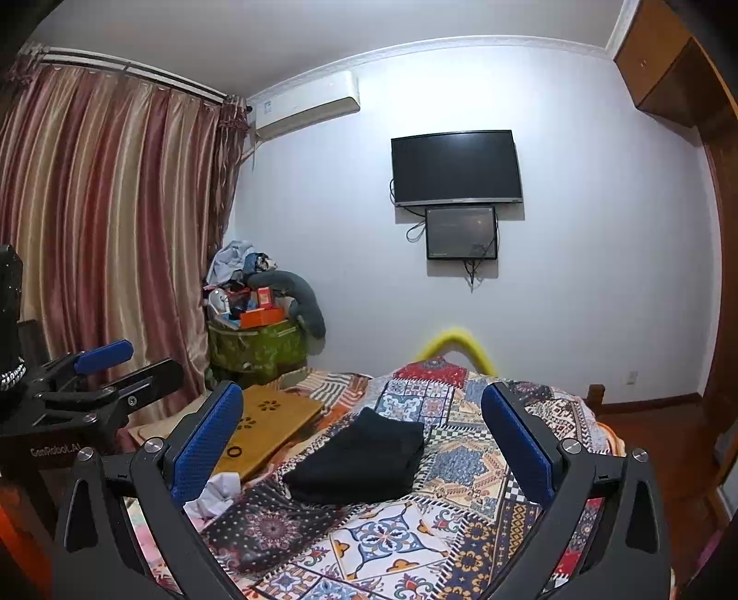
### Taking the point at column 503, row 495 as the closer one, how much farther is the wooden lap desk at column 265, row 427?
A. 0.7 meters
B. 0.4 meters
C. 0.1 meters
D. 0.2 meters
B

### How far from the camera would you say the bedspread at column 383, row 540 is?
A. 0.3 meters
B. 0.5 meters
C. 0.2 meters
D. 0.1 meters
A

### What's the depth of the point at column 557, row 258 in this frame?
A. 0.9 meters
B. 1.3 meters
B

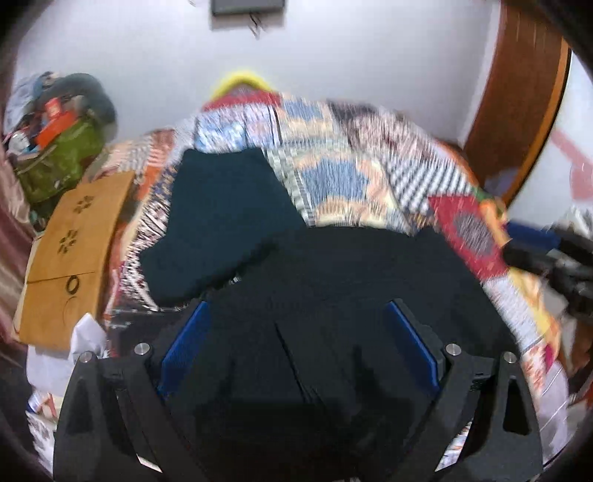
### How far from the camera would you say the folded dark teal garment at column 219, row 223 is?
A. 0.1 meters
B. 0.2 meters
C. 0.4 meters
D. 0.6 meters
C

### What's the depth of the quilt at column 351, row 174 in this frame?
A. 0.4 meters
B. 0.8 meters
A

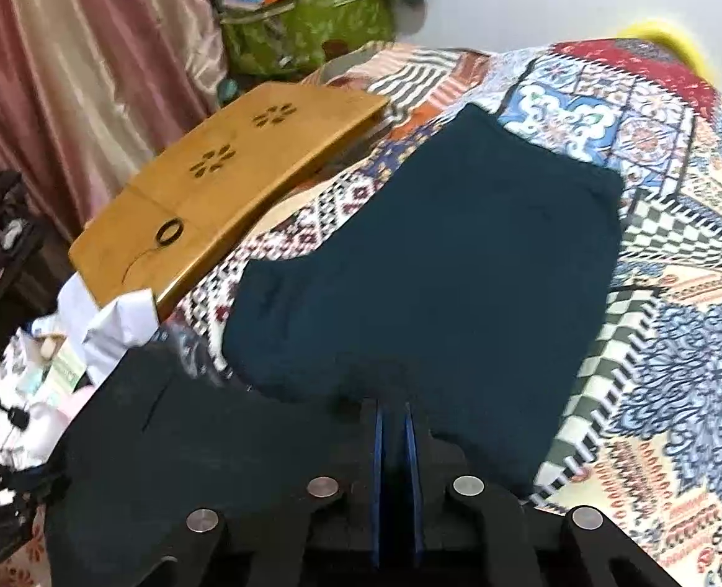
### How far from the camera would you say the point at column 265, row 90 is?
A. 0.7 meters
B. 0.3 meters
A

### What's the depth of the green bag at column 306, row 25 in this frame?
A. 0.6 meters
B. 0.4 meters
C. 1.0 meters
C

